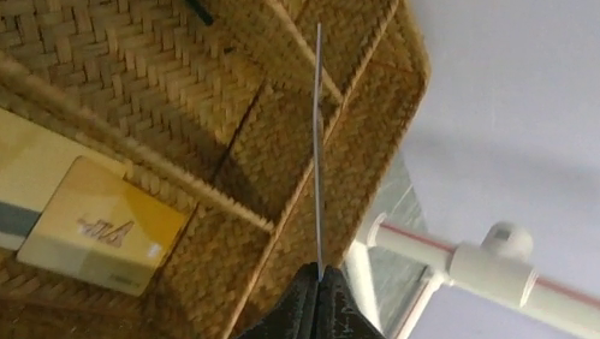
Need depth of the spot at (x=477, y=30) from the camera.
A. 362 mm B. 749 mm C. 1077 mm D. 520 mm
A
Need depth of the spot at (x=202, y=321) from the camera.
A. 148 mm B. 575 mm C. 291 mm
C
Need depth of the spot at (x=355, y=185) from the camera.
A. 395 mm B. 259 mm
A
